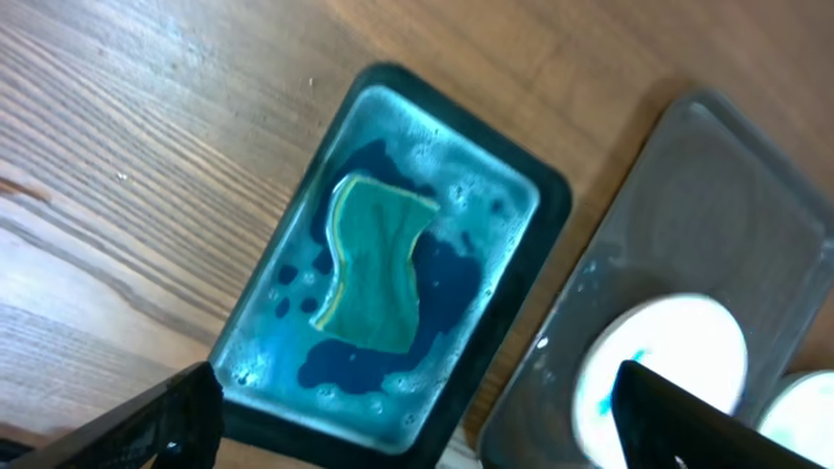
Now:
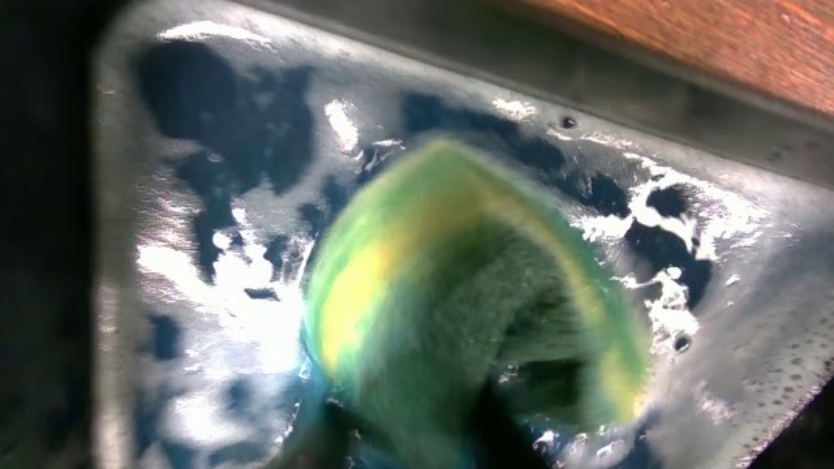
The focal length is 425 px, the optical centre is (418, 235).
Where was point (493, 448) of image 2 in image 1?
on the gripper
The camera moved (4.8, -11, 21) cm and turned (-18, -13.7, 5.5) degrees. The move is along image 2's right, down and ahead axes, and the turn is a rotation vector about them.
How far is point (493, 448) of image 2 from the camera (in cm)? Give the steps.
In image 1: it moves with the camera, so can't triangulate
Depth ≈ 6.2 cm
